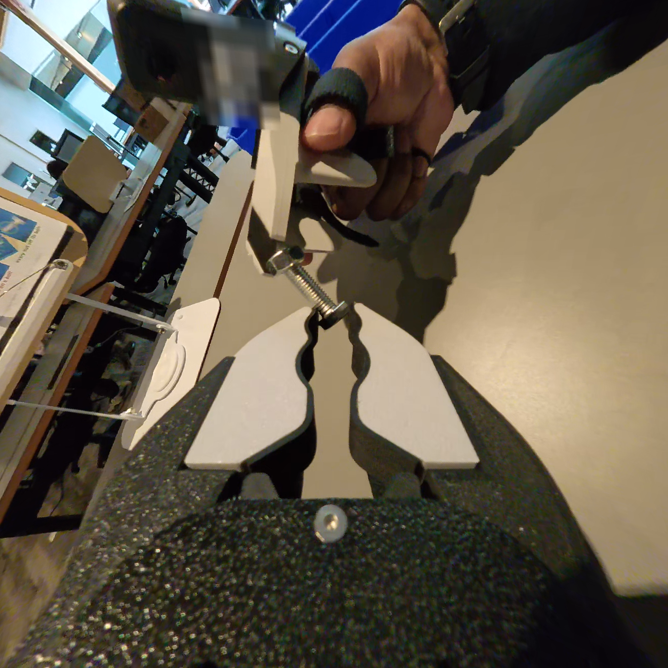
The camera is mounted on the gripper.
The point at <53, 167>: more than 5200 millimeters from the lens or not?
No
Is the point at <271, 352> nearer to the camera than the point at <122, 88>, or the other way round? Answer in a sentence.
Weighing the point at <122, 88> against the point at <271, 352> for camera distance, the nearer is the point at <271, 352>.
Let me know the depth of the point at <580, 469>. Answer in a sentence.
The depth of the point at <580, 469> is 133 millimeters.
How far into the scene is the point at <304, 272>, counting from the camera? Answer in a sentence.
Looking through the camera, the point at <304, 272> is about 131 millimeters away.
What is the depth value of the point at <287, 380>? Answer in a sentence.
The point at <287, 380> has a depth from the camera of 86 millimeters.
I need to know if the point at <465, 302> is closer than 120 millimeters to the camera.
No
need distance the point at <271, 352> to the point at <287, 380>
Answer in a sentence.
distance from the point at <271, 352> to the point at <287, 380> is roughly 15 millimeters
how far is it the point at <122, 88> to the point at <304, 272>
Answer in a sentence.
The Euclidean distance from the point at <122, 88> to the point at <304, 272> measures 2992 millimeters.
